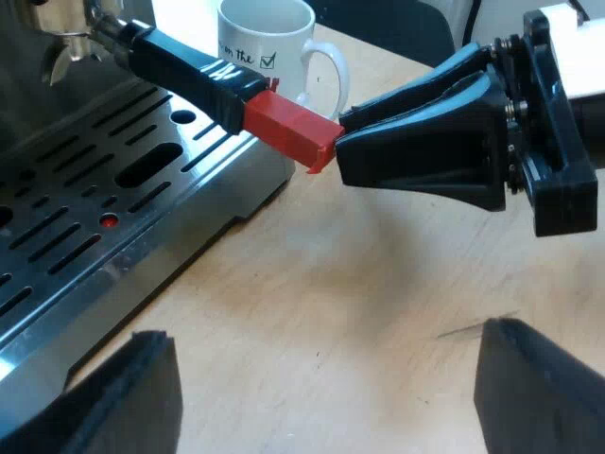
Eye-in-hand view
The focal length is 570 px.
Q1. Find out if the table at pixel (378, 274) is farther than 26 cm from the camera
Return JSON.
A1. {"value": true}

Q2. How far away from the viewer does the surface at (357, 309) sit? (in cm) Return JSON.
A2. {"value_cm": 39.2}

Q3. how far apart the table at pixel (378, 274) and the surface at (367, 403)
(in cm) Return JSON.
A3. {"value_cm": 10.4}

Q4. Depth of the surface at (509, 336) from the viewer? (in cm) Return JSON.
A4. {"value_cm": 10.4}

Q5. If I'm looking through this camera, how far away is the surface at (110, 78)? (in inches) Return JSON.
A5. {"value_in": 16.8}

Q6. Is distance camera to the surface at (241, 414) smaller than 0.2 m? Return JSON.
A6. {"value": false}

